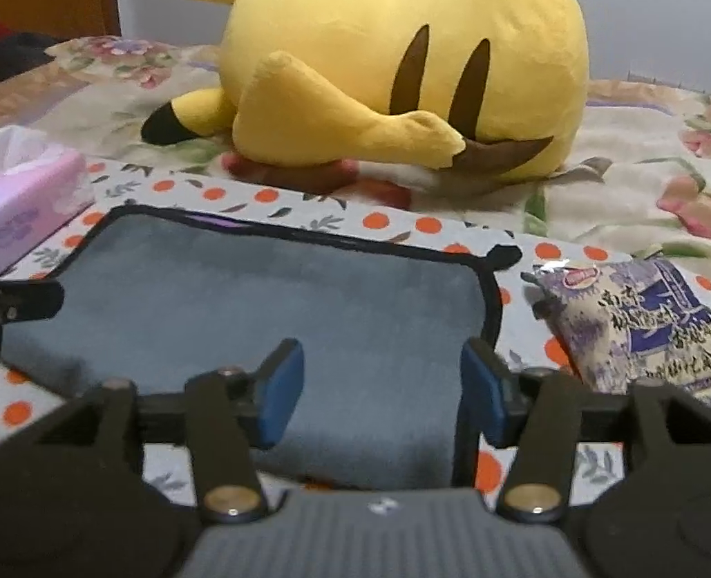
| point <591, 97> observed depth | 66.3cm |
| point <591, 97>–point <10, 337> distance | 75.9cm |
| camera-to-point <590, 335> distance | 28.2cm |
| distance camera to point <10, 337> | 27.1cm |
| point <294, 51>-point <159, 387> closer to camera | point <159, 387> |
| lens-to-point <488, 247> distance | 39.0cm |
